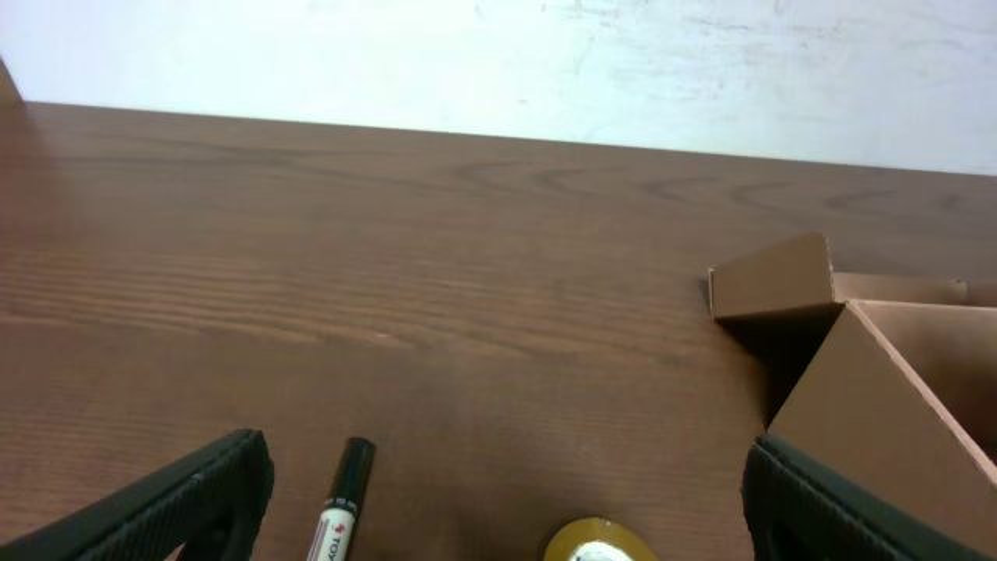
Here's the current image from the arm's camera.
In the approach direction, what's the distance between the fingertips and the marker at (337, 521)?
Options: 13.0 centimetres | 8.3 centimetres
8.3 centimetres
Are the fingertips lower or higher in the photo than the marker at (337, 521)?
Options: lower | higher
higher
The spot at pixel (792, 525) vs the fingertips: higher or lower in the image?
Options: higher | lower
lower
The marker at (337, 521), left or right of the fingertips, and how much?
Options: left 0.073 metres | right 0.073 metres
left 0.073 metres
